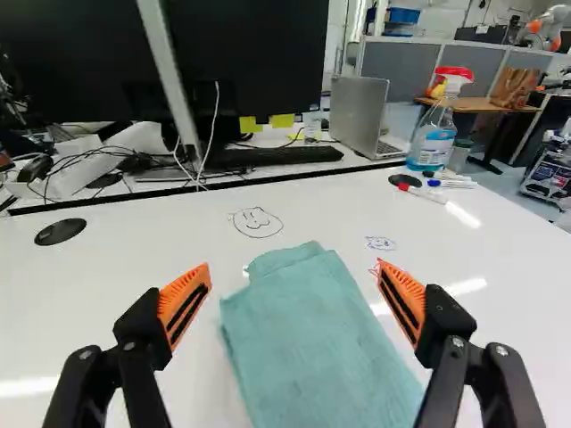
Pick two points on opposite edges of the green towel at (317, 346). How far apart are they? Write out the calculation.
Actual size ≈ 18.3 cm
Opposite edges: (236, 374), (381, 325)
Size in the image = √((381 - 236)² + (374 - 325)²) = 153 px
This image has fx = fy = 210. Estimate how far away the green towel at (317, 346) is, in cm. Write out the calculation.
Distance = focal length · actual size / size in the image = 210 · 18.3 / 153 = 25.1 cm
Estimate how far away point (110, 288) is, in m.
0.308
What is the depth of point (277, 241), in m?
0.410
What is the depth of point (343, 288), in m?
0.310
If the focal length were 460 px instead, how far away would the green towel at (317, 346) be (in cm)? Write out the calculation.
Distance = focal length · actual size / size in the image = 460 · 18.3 / 153 = 55.0 cm
